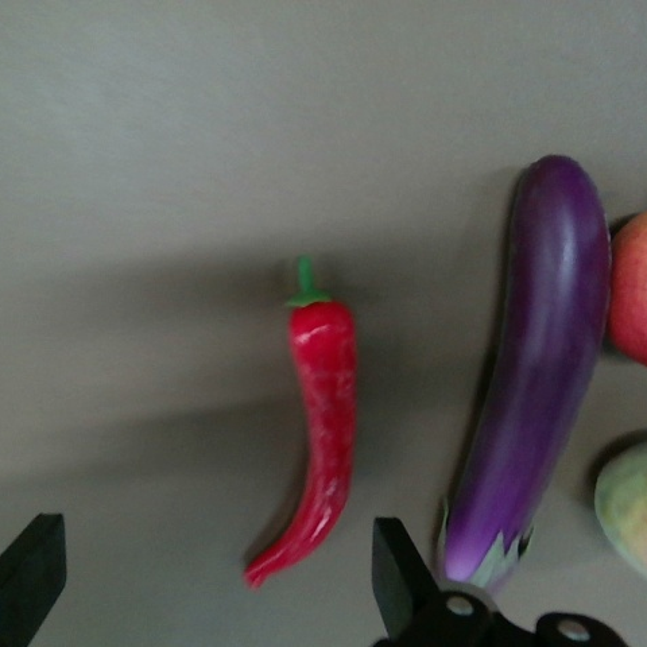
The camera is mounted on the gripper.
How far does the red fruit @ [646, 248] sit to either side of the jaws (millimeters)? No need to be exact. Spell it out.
Right by one hundred seventy-four millimetres.
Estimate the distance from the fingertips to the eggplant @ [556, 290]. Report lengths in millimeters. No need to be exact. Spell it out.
One hundred seventy-one millimetres.
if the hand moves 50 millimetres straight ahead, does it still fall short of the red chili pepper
Yep.
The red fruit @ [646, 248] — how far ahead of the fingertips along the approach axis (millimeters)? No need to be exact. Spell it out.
Sixty millimetres.
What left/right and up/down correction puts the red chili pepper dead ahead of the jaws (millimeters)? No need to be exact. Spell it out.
Right by forty millimetres, then up by fifty-nine millimetres.
